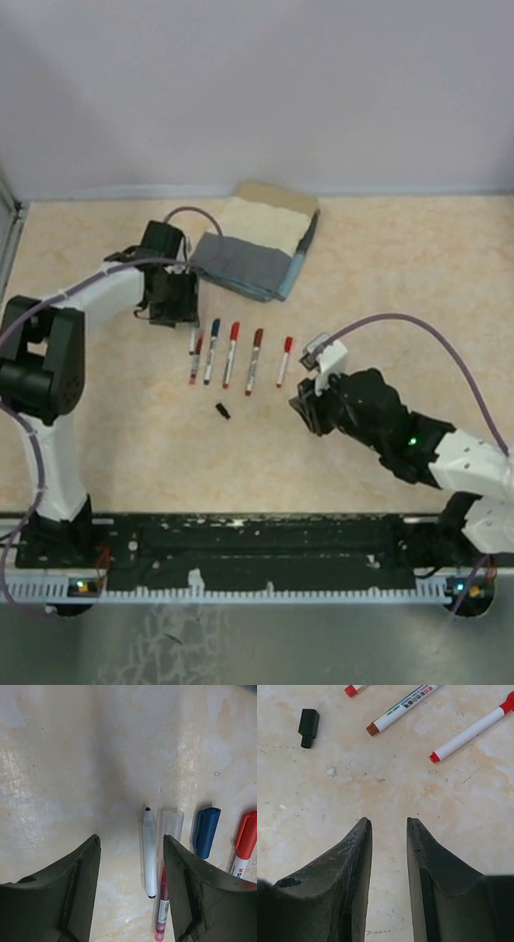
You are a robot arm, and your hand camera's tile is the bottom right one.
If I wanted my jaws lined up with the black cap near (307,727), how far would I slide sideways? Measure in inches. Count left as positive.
2.8
